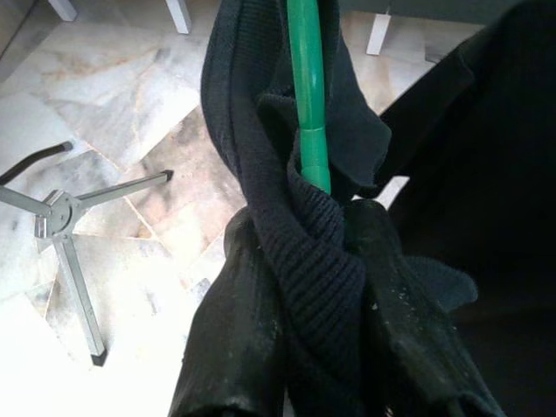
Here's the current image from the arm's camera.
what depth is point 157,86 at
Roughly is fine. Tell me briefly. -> Estimated at 40 inches.
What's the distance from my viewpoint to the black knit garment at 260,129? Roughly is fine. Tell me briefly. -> Estimated at 4 inches.
